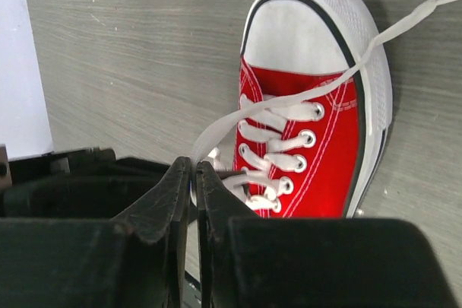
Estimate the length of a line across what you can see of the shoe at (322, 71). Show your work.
Physical size: about 9.6 cm
Edge pixels: (245, 26), (391, 112)
Size in pixels = sqrt((391 - 245)^2 + (112 - 26)^2) = 169 px
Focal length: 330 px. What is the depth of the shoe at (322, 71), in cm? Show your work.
Depth = focal length * physical size / size in pixels = 330 * 9.6 / 169 = 18.7 cm
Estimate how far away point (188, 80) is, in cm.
31.5
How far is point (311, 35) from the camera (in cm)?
16.9
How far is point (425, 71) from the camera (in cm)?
17.3
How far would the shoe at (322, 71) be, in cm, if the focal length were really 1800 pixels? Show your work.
Depth = focal length * physical size / size in pixels = 1800 * 9.6 / 169 = 102.2 cm
